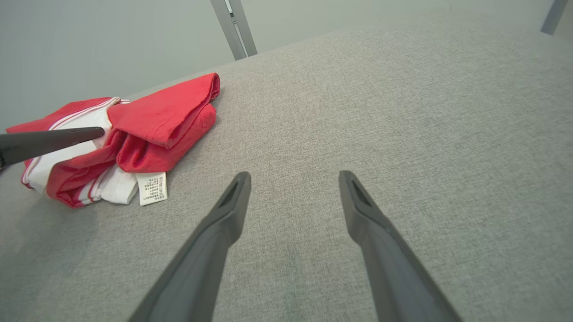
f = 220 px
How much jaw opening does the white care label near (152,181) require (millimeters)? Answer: 26 mm
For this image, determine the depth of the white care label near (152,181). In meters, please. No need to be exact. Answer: 0.20 m
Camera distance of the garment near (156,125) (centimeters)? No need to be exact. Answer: 20 cm
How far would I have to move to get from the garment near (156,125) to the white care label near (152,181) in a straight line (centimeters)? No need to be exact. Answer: 5 cm
